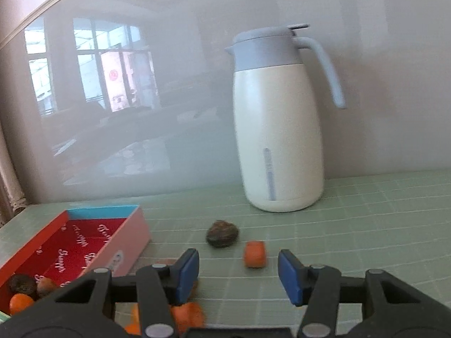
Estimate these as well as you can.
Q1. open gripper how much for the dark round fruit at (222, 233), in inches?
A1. 1.5 inches

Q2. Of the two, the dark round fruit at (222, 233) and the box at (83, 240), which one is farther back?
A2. the box

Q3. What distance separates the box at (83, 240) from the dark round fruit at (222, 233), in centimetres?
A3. 26.3 centimetres

